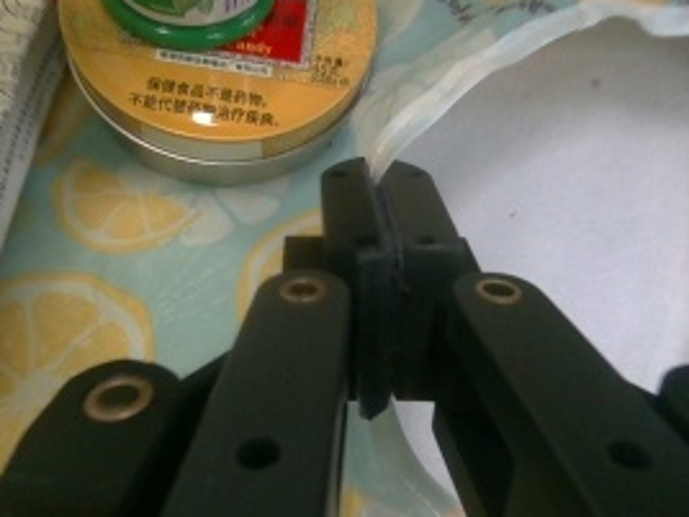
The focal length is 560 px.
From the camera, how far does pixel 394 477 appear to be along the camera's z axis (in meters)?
0.118

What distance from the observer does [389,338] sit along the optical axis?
0.288 feet

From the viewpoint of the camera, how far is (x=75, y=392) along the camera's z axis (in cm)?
6.2

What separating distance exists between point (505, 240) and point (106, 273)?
9.7 cm

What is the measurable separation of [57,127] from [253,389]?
104 millimetres

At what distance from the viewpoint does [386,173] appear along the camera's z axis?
0.111 metres

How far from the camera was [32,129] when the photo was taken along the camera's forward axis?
0.124 m

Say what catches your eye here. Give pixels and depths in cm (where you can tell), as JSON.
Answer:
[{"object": "round gold tin", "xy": [212, 99], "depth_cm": 11.8}, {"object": "bag", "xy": [505, 50]}]

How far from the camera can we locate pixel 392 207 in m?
0.097

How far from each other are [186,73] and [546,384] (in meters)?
0.096

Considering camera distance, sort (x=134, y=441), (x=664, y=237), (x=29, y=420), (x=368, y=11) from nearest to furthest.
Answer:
(x=134, y=441), (x=29, y=420), (x=368, y=11), (x=664, y=237)

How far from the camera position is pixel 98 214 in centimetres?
12.8

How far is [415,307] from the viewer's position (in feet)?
0.287

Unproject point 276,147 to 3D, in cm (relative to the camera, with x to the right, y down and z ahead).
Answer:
(-1.5, -2.4, 12.3)

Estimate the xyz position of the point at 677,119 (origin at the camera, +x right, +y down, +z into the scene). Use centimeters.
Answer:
(9.9, -4.1, 16.8)

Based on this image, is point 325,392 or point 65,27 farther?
point 65,27

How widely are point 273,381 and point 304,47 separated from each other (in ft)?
0.290

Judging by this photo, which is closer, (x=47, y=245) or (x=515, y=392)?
(x=515, y=392)
